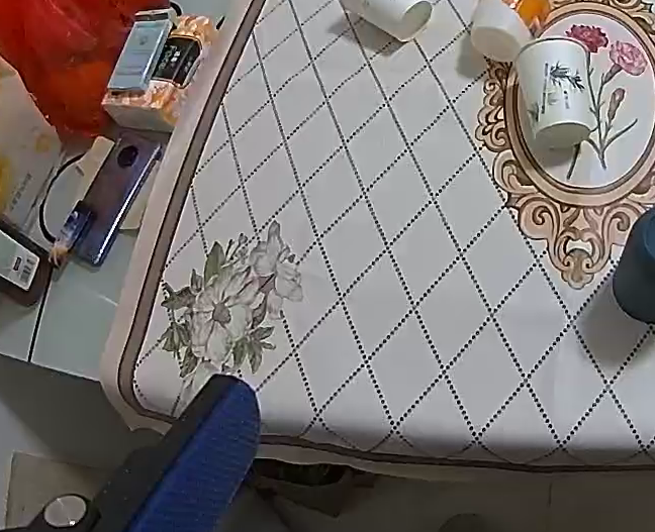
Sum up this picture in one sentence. A gripper reaches towards a table with a flowery, diamond-patterned cloth and some cups, beside a cluttered tiled surface.
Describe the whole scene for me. A table is covered with a white cloth that has a dotted diamond pattern, printed flowers and a brown border, and several paper cups are near its far side. To the left, a lower tiled surface holds a red plastic bag, a box, a phone and other small items. Part of a black and blue gripper reaches in from the bottom left.
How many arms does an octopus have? Eight
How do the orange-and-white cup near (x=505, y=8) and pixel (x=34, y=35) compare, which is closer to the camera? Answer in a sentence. That would be the orange-and-white cup near (x=505, y=8).
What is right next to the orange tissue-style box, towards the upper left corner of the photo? A red plastic bag
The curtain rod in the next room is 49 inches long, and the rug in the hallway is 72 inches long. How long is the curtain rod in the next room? 49 inches
